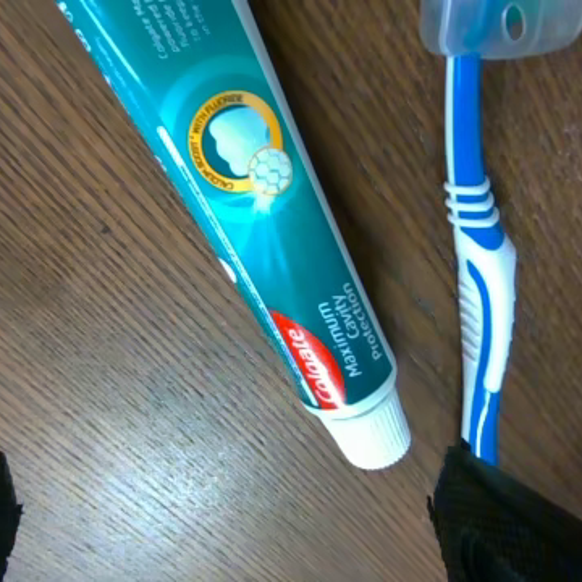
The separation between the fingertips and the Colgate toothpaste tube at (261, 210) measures 2 inches.
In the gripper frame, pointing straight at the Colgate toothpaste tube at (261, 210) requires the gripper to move up.
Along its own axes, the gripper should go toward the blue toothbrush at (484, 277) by 2 inches right and 1 inch up.
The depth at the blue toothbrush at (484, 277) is 4 inches.
